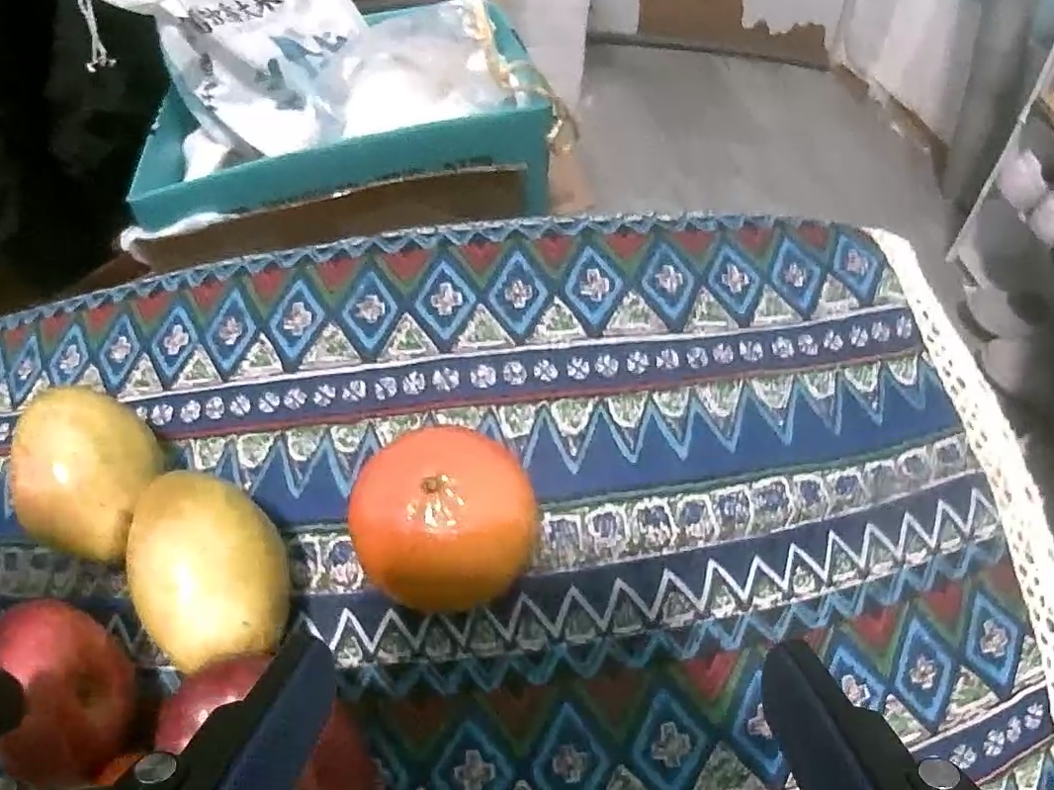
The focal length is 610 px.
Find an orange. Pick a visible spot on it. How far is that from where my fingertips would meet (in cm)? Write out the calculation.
Where the fingertips would meet: pixel (551, 652), depth ≈ 12.9 cm
Orange: pixel (443, 516), depth ≈ 18.9 cm
Ahead = object depth - fingertip depth = 18.9 - 12.9 = 6.0 cm
Right of the fingertips ≈ -3.3 cm
Down from the fingertips ≈ -2.6 cm
Distance = sqrt(ahead^2 + right^2 + down^2) = sqrt(6.0^2 + (-3.3)^2 + (-2.6)^2) = 7.3 cm
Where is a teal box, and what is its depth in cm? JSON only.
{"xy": [514, 132], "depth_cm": 42.1}
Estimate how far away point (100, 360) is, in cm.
26.1
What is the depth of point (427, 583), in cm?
19.3
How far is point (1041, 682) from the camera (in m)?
0.185
